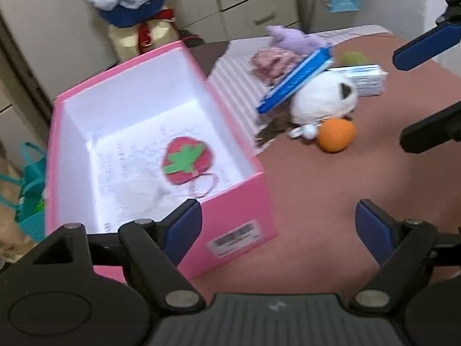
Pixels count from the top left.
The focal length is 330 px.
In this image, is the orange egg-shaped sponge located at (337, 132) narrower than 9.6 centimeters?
yep
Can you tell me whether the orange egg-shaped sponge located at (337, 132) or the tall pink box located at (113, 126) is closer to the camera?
the orange egg-shaped sponge
